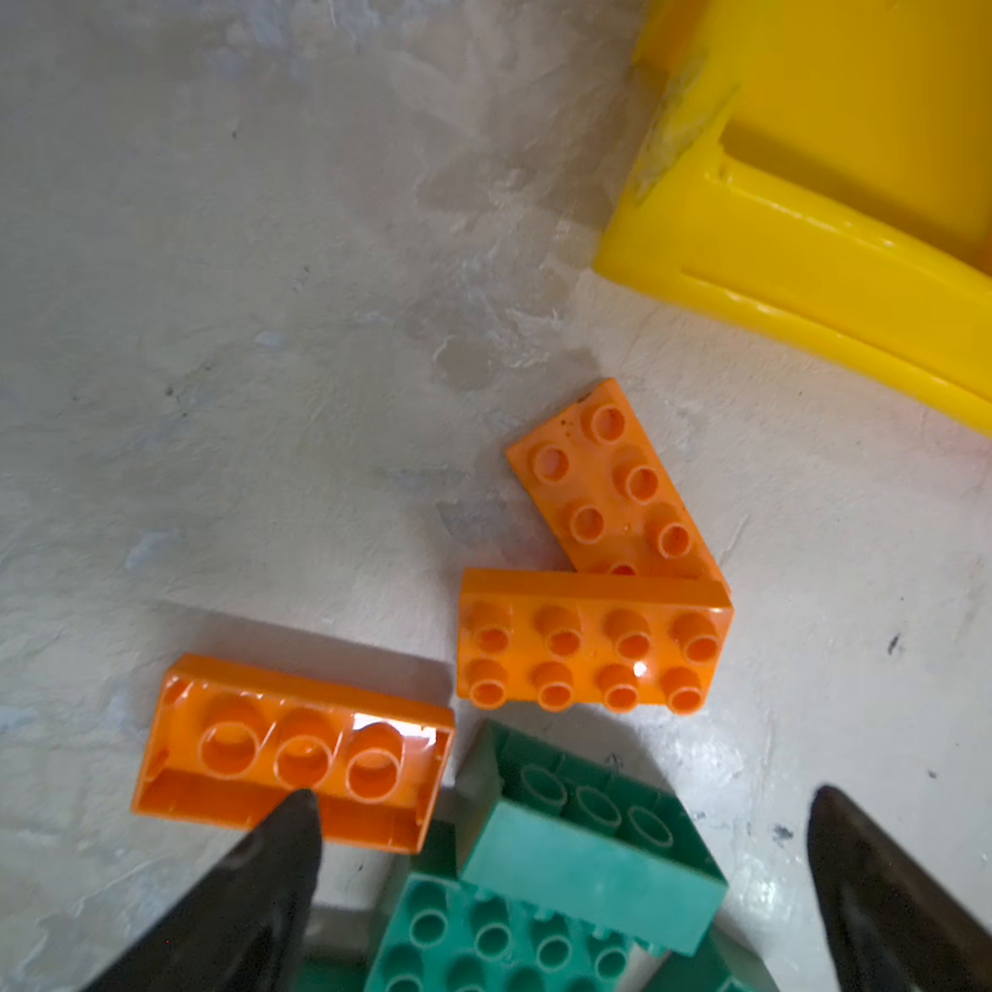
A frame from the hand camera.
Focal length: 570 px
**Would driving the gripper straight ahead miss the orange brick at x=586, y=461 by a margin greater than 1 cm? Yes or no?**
yes

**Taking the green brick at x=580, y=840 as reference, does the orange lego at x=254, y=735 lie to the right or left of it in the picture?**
left

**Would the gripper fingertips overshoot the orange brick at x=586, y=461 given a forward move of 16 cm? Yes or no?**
yes

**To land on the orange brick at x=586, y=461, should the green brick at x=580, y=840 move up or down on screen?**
up

